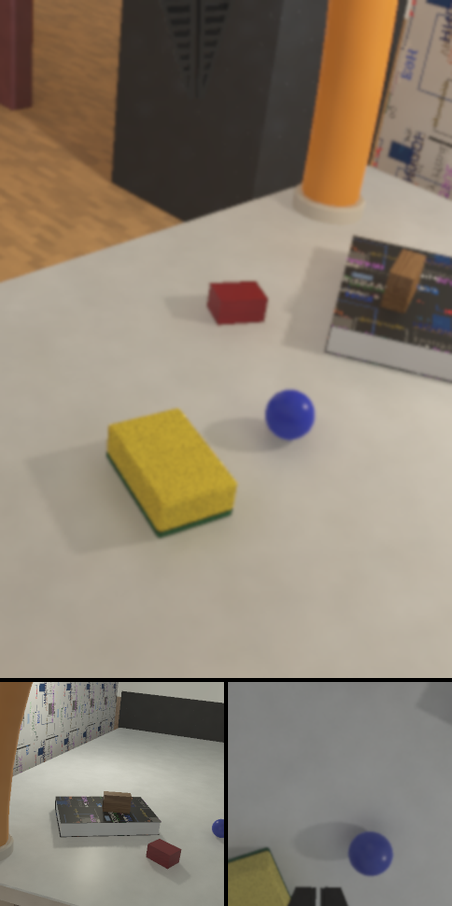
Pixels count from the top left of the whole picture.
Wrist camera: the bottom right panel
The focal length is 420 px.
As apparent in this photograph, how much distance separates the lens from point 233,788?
342 millimetres

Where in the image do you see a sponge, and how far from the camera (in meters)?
(249, 897), 0.358 meters

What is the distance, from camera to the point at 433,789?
1.233ft

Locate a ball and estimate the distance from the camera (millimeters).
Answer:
[370,854], 352 millimeters

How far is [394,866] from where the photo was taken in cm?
40.9

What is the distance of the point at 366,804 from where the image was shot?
37.1 centimetres

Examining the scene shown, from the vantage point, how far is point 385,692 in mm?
328

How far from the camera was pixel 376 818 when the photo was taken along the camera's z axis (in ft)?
1.246

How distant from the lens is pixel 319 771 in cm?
34.9
